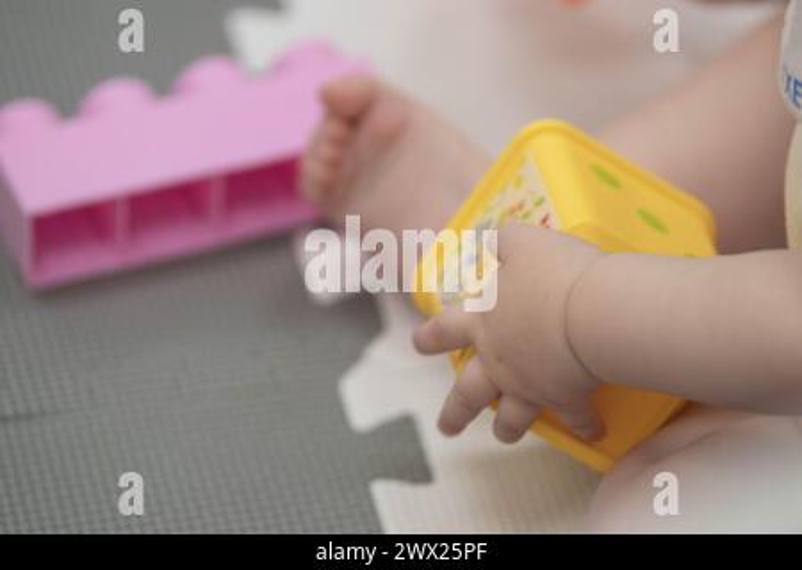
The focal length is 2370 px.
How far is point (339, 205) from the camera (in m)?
0.970
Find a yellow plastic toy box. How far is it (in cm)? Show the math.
Pixel: (592, 216)
Edge pixels: (549, 120), (624, 451)
Apparent size = √((624 − 549)² + (451 − 120)²) = 339 px
Physical size ≈ 12.5 cm
Distance = focal length × physical size ÷ apparent size = 2370 × 12.5 ÷ 339 = 87.4 cm
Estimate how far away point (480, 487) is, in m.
0.908
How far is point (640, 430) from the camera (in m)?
0.862
